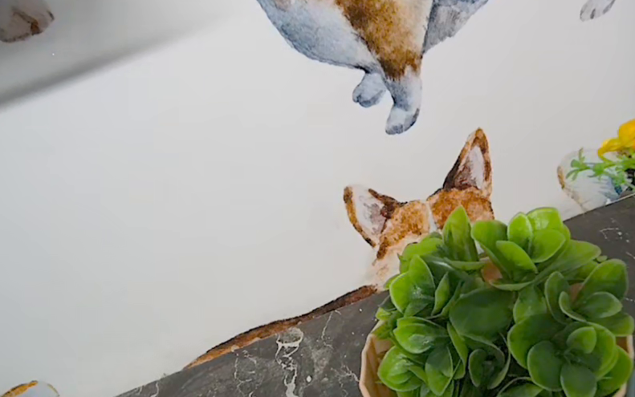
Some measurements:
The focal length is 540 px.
Query: Estimate how far from the lens the spot at pixel (619, 67) is.
Options: 92.6 centimeters | 347.9 centimeters | 47.7 centimeters | 179.4 centimeters
Result: 47.7 centimeters
Query: Depth reading at the spot at pixel (220, 393)?
Options: 98.6 centimeters | 48.7 centimeters
Result: 48.7 centimeters
Query: Which of the spot at pixel (403, 224) and the spot at pixel (552, 246) is at the front, depth-wise?
Options: the spot at pixel (552, 246) | the spot at pixel (403, 224)
Result: the spot at pixel (552, 246)
